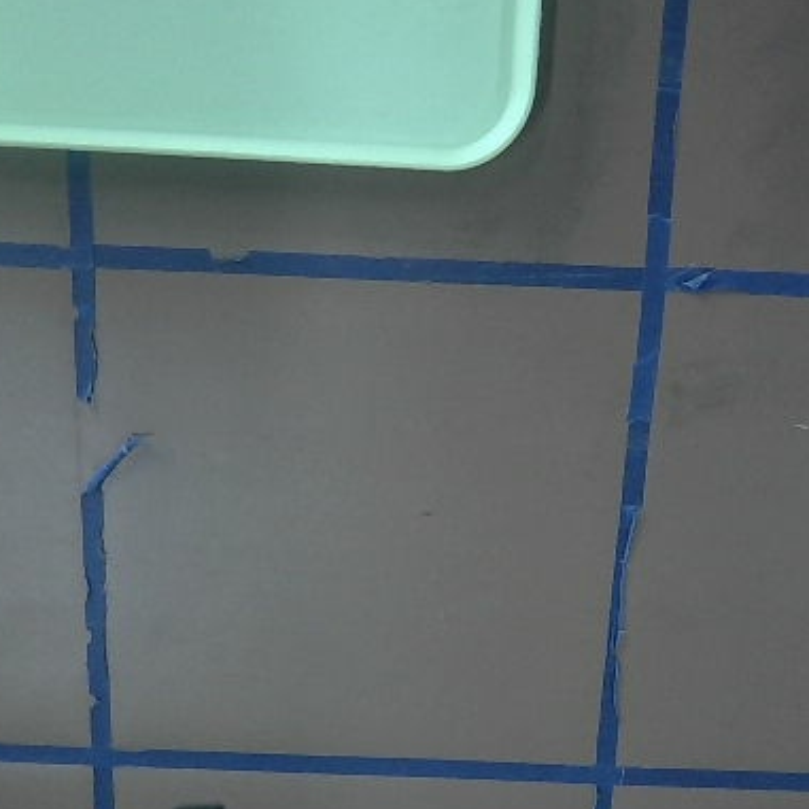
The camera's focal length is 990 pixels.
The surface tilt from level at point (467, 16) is 0 deg.
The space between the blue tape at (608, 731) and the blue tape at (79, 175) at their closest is 241 mm.
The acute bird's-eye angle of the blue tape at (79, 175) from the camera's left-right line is 88 deg.
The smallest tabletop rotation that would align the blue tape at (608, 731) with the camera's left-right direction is 88 deg.
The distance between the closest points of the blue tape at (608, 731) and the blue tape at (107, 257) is 98 mm.
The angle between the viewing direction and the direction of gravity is 11 deg.
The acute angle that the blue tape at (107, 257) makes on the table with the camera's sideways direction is 2 deg.
